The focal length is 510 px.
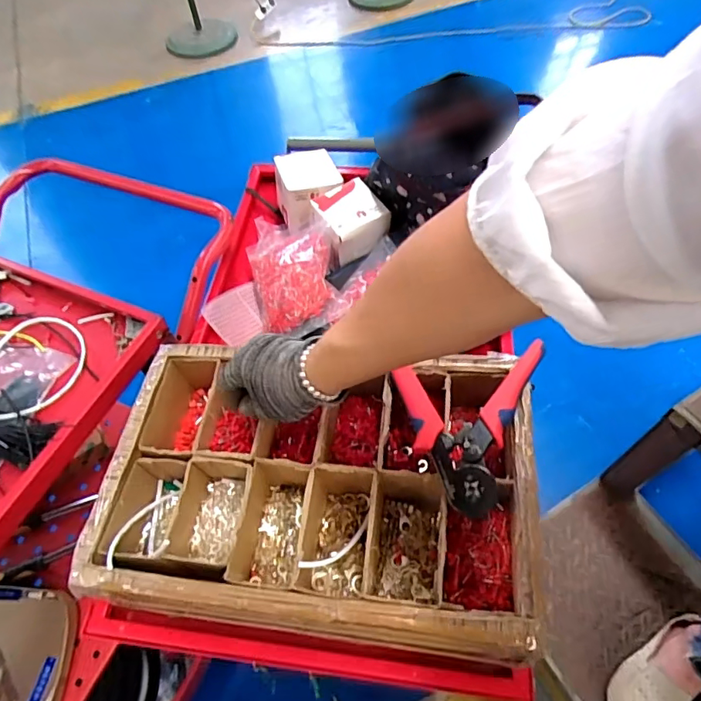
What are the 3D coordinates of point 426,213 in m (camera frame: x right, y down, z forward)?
(0.100, -0.180, 0.674)

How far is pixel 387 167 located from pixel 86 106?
7.230 feet

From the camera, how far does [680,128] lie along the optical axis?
16.9 centimetres

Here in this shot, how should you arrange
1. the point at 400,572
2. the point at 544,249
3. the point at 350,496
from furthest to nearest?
the point at 350,496
the point at 400,572
the point at 544,249

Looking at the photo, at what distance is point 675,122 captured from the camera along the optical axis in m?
0.171

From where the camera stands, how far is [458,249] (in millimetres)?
274

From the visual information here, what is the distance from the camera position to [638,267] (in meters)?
0.207

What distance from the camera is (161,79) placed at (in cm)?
252.1

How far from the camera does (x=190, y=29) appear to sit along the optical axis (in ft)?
7.859

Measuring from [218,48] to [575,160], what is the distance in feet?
9.161

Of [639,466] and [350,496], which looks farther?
[639,466]

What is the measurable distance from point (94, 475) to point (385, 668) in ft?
2.039

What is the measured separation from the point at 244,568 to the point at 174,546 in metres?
0.069

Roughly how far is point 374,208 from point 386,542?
431 millimetres

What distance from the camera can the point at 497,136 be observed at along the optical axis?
641 mm

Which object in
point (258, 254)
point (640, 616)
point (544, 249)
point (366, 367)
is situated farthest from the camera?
point (640, 616)

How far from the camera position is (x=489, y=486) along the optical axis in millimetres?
430

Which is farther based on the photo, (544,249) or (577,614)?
(577,614)

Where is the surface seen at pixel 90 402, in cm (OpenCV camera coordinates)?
(-28.4, 5.7, 56.1)

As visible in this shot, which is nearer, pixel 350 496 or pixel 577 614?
pixel 350 496

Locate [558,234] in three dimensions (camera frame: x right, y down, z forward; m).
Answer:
(0.088, -0.049, 0.218)

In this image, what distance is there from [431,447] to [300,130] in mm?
2314

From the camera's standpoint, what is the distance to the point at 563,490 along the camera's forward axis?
4.314 ft
